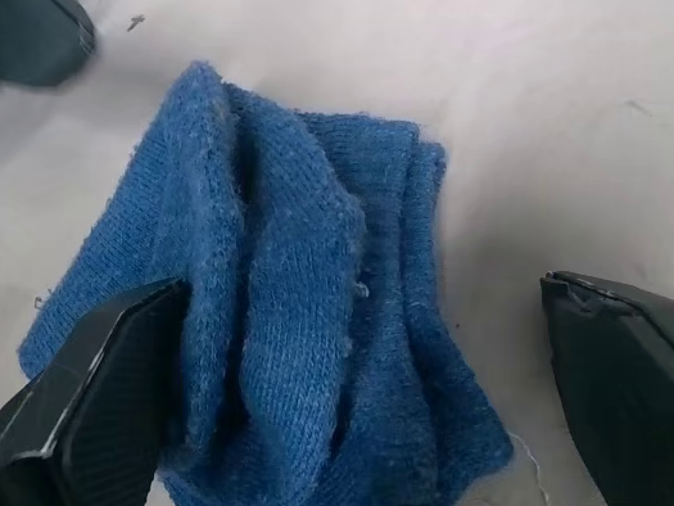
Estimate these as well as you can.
What distance separates the point at (655, 410) from the camera? Measure in centimeters.

6.7

How far away from the viewer does the point at (605, 267) sit? Measure in centimeters.

9.9

From this vantage point, how far off is the point at (514, 120)? Measure in centimeters.

11.8

